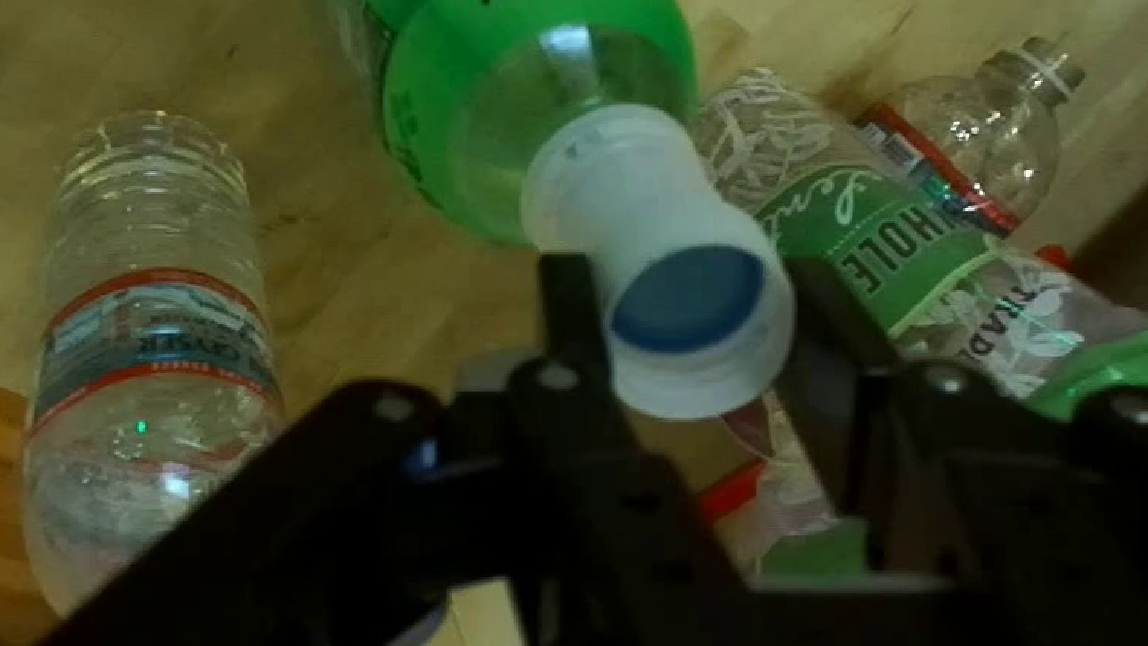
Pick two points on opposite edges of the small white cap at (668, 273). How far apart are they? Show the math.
True span: about 5.3 cm
Edge pixels: (580, 118), (743, 403)
Apparent span = sqrt((743 - 580)^2 + (403 - 118)^2) = 328 px
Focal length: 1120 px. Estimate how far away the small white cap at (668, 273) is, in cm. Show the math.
Distance from the camera = focal length * true span / apparent span = 1120 * 5.3 / 328 = 18.1 cm
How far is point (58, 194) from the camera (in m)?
0.336
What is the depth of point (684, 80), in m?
0.210
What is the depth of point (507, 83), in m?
0.196
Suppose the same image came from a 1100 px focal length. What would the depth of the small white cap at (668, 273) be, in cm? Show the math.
Distance from the camera = focal length * true span / apparent span = 1100 * 5.3 / 328 = 17.8 cm
